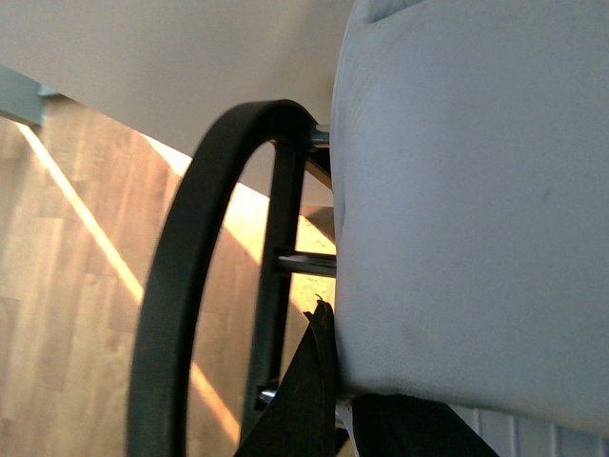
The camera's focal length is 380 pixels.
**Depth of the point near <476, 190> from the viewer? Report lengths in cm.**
6.3 centimetres

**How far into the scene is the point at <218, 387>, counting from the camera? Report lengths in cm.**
74.2 centimetres

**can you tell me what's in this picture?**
a pale, padded-looking surface fills the right side next to a curved black frame with metal rods, with a sunlit wood floor below.

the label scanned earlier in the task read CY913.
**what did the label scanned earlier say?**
the label said CY913.

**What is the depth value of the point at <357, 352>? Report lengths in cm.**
7.0 centimetres

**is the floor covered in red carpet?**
no, it isn't

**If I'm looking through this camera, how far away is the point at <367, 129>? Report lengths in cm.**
7.7 centimetres

